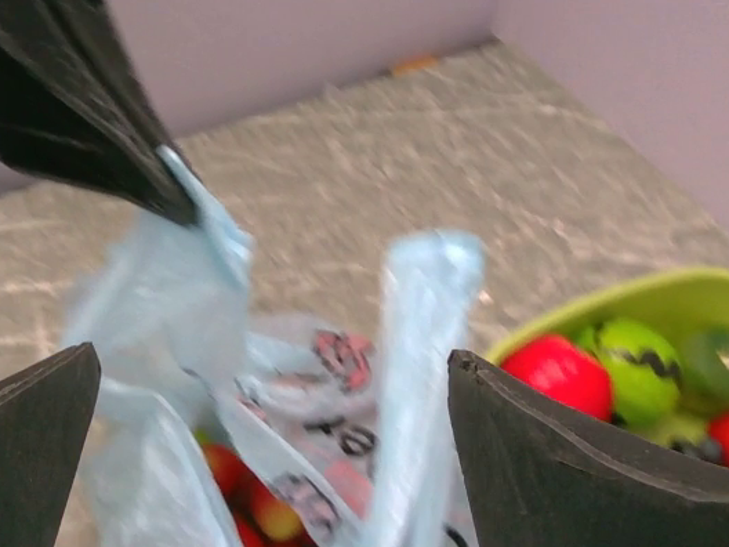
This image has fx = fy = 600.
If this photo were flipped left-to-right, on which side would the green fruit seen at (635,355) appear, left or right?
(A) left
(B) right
(A) left
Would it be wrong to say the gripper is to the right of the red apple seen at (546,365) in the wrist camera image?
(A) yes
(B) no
(A) yes
